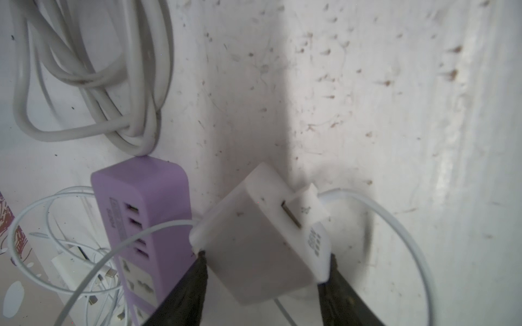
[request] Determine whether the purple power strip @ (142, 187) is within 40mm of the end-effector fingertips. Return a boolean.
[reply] false
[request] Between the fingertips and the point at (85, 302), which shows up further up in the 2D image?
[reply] the fingertips
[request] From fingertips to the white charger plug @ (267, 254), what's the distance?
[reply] about 2.1cm
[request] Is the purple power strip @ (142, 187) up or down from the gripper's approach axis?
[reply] up
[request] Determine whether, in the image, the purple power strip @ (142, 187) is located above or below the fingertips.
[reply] above
